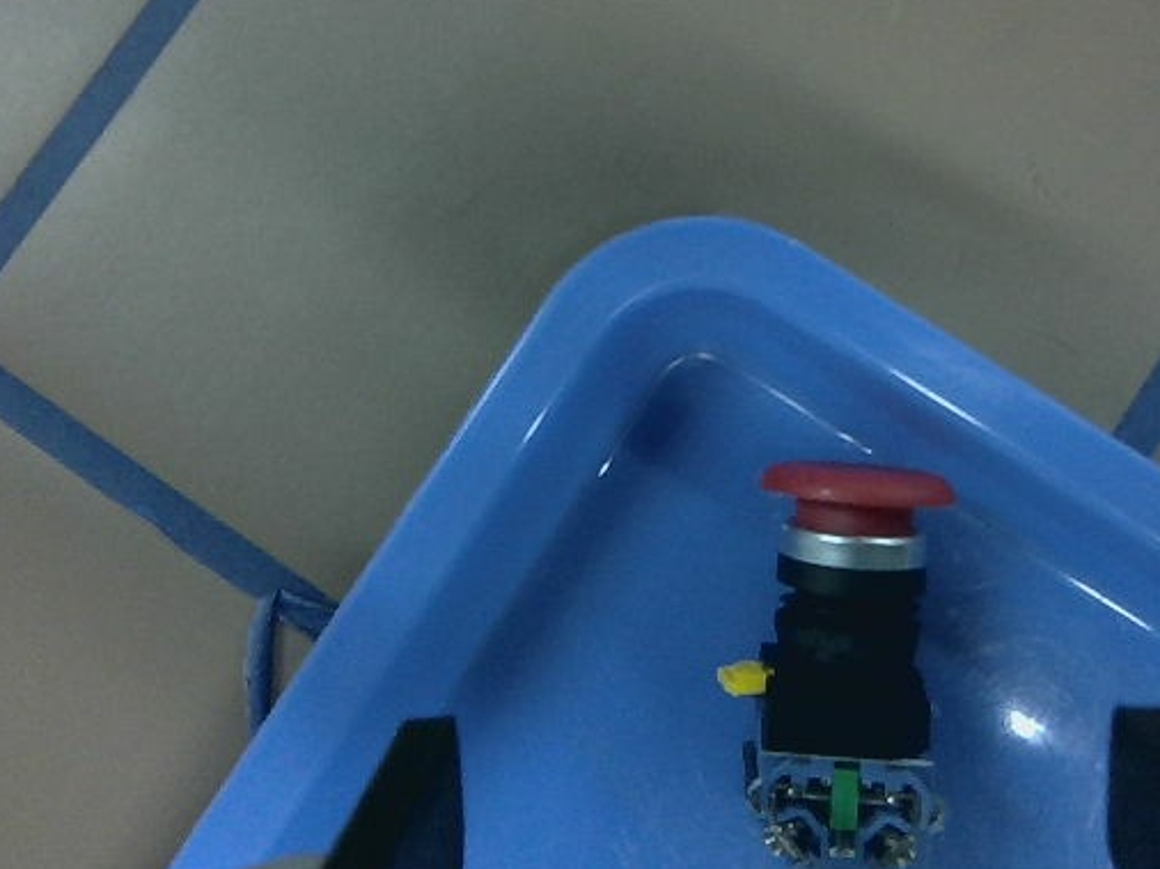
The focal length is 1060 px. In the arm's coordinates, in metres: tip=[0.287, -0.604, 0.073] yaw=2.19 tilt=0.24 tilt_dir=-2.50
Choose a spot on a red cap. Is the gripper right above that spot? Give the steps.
Red cap: at (867, 500)
Spot straight below the gripper: (764, 688)
Error right in the image: about 0.019 m
Error up in the image: about 0.034 m
Image right, in the arm's axes = (cos(yaw), sin(yaw)) = (cos(2.19), sin(2.19)) = (-0.580, 0.814)
Image up, in the arm's axes = (-sin(yaw), cos(yaw)) = (-0.814, -0.580)
Move = error right * image right + error up * image up = 0.019 * (-0.580, 0.814) + 0.034 * (-0.814, -0.580) = (-0.039, -0.004) m
Goal = tip + move = (0.287, -0.604) + (-0.039, -0.004) = (0.248, -0.608) m
Length of the move = sqrt((-0.039)^2 + (-0.004)^2) = 0.039 m
Lined up (within 0.02 m)? 0.039 >= 0.02, so no
